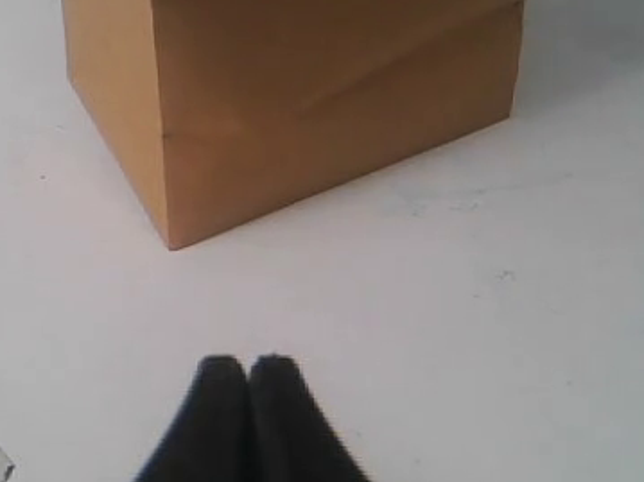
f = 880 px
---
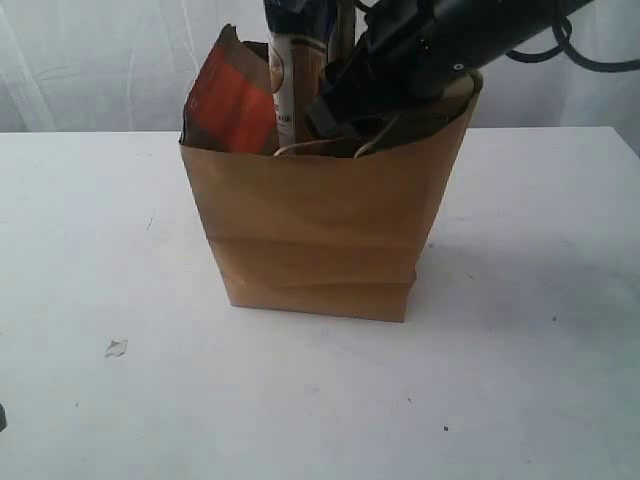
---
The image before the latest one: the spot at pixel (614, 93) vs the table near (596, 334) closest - The table near (596, 334)
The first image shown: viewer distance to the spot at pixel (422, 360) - 36 cm
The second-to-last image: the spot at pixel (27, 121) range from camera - 52 cm
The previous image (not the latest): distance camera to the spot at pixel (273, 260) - 41 cm
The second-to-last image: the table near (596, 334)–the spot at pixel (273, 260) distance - 14 cm
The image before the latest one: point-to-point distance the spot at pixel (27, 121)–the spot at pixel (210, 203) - 18 cm
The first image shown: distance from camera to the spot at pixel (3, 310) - 39 cm
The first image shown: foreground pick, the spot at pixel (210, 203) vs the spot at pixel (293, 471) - The spot at pixel (293, 471)
